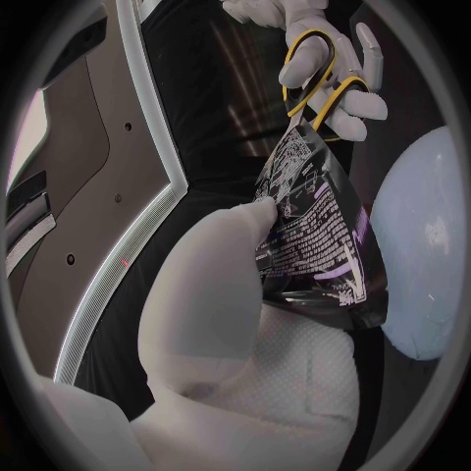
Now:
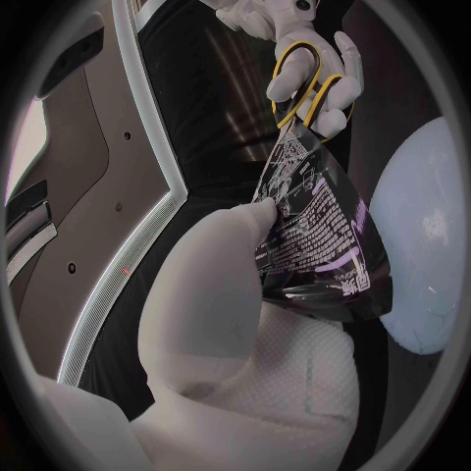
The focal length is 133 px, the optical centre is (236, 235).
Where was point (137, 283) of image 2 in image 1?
[136, 275]
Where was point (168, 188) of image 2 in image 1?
[168, 181]
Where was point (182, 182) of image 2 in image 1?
[182, 174]
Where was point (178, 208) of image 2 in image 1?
[177, 201]
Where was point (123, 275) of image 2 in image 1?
[122, 266]
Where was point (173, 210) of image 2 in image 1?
[173, 202]
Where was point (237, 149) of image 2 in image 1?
[239, 143]
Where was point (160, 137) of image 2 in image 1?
[161, 129]
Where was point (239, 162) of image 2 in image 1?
[241, 156]
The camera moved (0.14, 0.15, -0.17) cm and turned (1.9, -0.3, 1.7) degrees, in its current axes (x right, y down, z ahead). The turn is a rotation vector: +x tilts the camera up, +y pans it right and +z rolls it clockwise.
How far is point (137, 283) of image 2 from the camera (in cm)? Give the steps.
Same point in image 1: (136, 275)
Lens distortion: too large to triangulate
Estimated depth ≈ 94.8 cm
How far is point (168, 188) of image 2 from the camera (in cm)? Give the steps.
Same point in image 1: (168, 181)
Lens distortion: too large to triangulate
Estimated depth ≈ 136.6 cm
